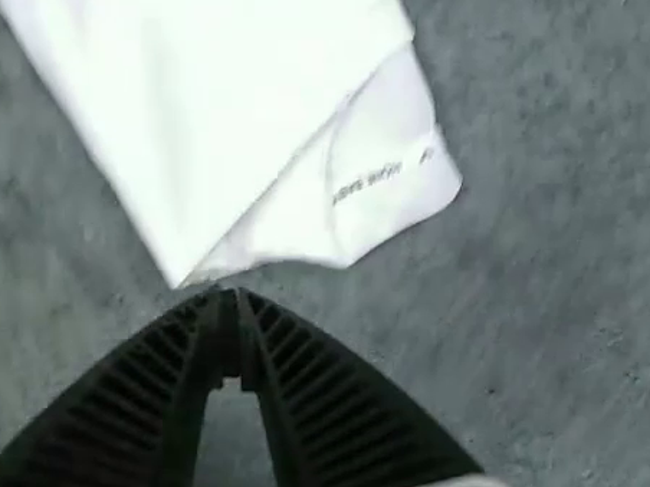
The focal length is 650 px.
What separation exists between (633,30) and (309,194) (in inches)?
5.48

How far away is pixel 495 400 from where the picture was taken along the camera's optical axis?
30.6cm

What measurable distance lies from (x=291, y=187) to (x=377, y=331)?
2.96 inches

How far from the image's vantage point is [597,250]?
0.289 metres

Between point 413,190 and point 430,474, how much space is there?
18.0 cm

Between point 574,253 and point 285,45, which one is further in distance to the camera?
point 574,253

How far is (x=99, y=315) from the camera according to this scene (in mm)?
250

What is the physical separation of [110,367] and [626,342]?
0.881ft

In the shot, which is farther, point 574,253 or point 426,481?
point 574,253

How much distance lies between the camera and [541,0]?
9.56 inches

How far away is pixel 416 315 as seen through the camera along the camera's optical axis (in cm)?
28.0

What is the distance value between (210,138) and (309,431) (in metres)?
0.159

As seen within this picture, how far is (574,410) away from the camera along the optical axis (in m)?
0.318

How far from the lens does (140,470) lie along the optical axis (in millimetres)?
85

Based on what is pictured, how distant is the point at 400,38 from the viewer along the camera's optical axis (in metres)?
0.237

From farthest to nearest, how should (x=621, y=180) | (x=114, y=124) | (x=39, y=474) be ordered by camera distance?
(x=621, y=180)
(x=114, y=124)
(x=39, y=474)

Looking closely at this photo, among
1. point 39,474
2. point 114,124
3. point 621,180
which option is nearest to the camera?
point 39,474

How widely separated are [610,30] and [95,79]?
192mm

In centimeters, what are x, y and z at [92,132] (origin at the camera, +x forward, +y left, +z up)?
(22.4, 8.1, 3.9)

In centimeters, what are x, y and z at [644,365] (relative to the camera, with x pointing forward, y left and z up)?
(31.8, -14.9, -5.7)

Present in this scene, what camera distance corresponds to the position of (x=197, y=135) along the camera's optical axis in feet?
0.761

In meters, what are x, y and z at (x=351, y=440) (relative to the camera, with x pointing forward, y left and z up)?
(0.093, -0.004, -0.027)
